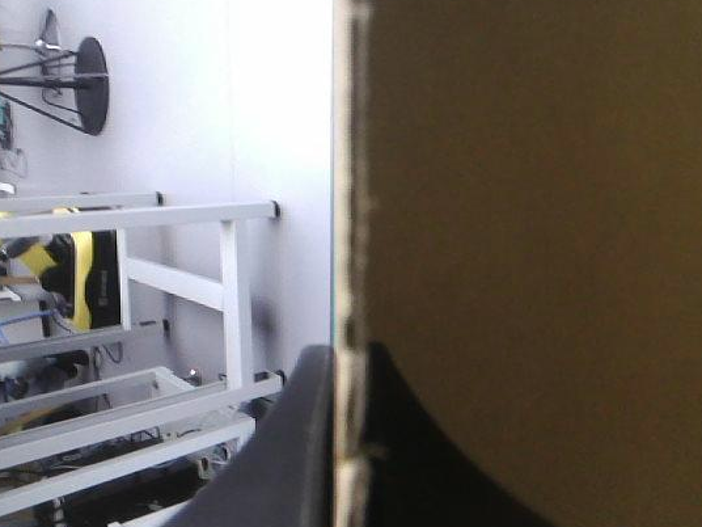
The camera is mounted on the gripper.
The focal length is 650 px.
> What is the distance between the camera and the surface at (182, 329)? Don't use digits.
Two hundred sixty-nine centimetres
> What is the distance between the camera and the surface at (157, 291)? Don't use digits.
Two hundred eighty-five centimetres
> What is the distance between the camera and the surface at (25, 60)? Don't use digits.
Three hundred eighty-six centimetres
